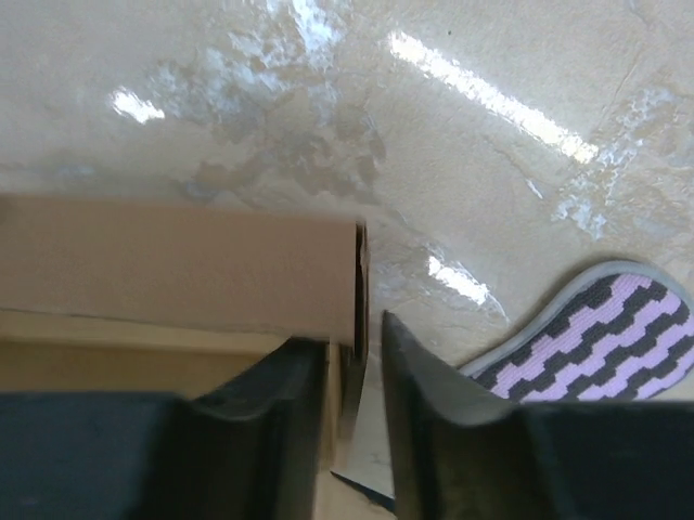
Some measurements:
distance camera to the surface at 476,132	208 mm
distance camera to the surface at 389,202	224 mm
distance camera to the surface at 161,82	211 mm
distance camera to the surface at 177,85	211 mm
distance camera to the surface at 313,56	201 mm
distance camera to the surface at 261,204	230 mm
